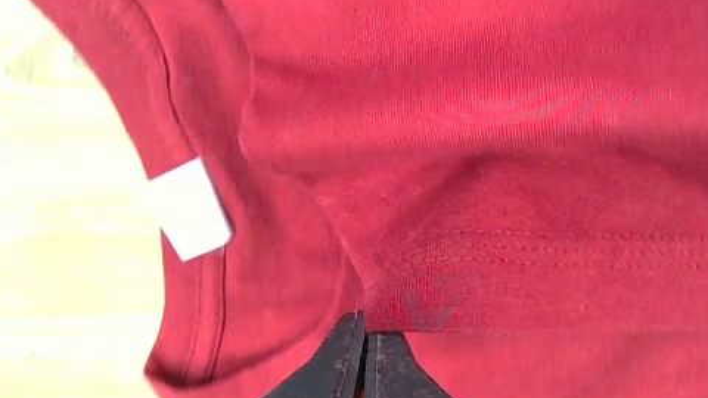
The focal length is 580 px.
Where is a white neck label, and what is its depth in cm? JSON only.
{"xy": [191, 213], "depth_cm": 18.4}
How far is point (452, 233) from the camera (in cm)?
16.3
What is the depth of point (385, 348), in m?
0.11
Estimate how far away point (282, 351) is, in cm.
20.0
